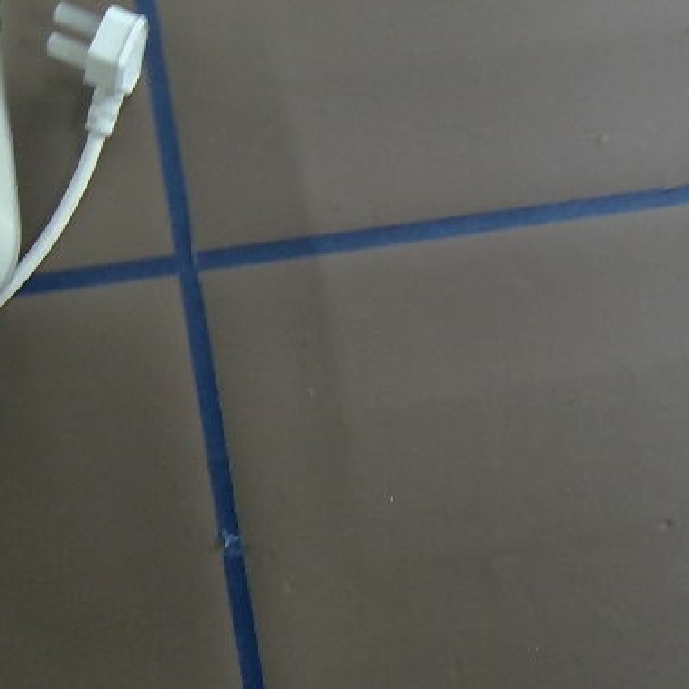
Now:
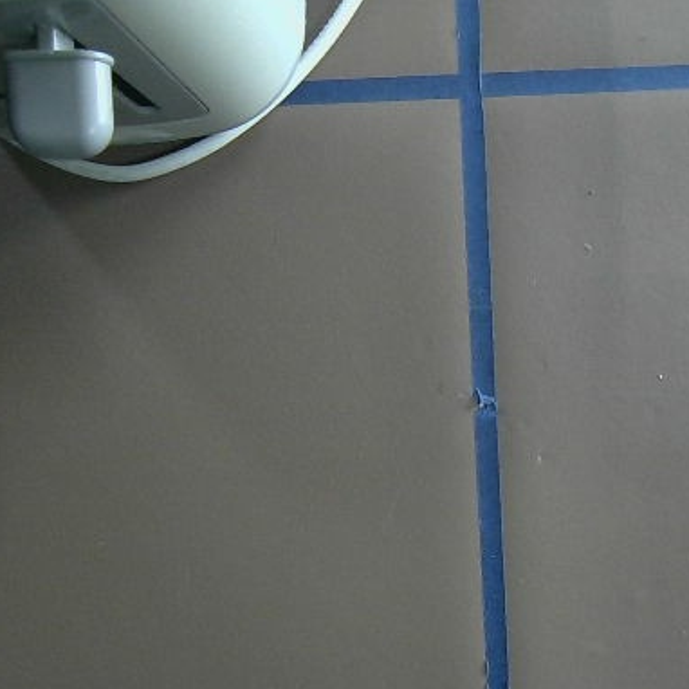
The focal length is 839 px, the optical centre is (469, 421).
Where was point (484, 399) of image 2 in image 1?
[229, 539]
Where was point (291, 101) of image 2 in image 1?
[22, 293]
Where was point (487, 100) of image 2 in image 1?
[203, 274]
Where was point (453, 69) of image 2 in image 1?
[169, 251]
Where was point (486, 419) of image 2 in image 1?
[233, 557]
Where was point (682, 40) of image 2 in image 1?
[373, 205]
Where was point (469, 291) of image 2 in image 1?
[206, 443]
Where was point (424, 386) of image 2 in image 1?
[172, 536]
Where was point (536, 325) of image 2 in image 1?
[271, 467]
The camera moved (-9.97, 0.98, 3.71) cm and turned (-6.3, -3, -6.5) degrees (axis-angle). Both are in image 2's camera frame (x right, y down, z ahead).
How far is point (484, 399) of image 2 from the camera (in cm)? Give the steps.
Match in image 1: (229, 539)
Lens distortion: small
Without the rotation = (229, 539) rotated by (6.3, 3, 6.5) degrees = (271, 420)
Disparity in x = 271 - 484 = -213 px
Pixels from centre = 271 - 469 = -198 px
Depth = (focal length * move right - pixels from centre * move ahead) / disparity = (839 * (-9.97) - (-198) * 3.71) / (-213) = (-8364.83 - (-734.58)) / (-213) = -7630.25 / (-213) = 35.8 cm
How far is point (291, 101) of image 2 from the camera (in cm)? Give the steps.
Match in image 1: (22, 293)
Lens distortion: small
Without the rotation = (22, 293) rotated by (6.3, 3, 6.5) degrees = (88, 153)
Disparity in x = 88 - 291 = -203 px
Pixels from centre = 88 - 469 = -381 px
Depth = (focal length * move right - pixels from centre * move ahead) / disparity = (839 * (-9.97) - (-381) * 3.71) / (-203) = (-8364.83 - (-1413.51)) / (-203) = -6951.32 / (-203) = 34.2 cm
